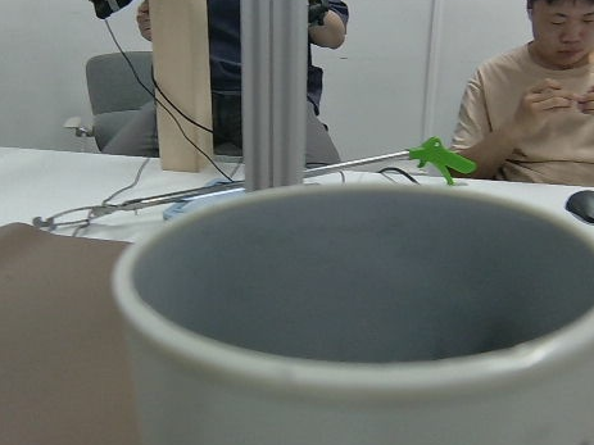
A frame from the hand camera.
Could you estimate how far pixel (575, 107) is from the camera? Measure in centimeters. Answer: It's roughly 124.3 cm from the lens.
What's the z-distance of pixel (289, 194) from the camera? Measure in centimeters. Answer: Somewhere near 13.4 cm.
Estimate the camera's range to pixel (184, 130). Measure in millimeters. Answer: Around 1337 mm.
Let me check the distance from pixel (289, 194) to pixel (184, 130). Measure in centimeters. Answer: Straight line: 124.6 cm.
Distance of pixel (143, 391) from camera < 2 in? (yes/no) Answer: No
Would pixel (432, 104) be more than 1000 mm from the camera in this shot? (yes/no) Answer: Yes
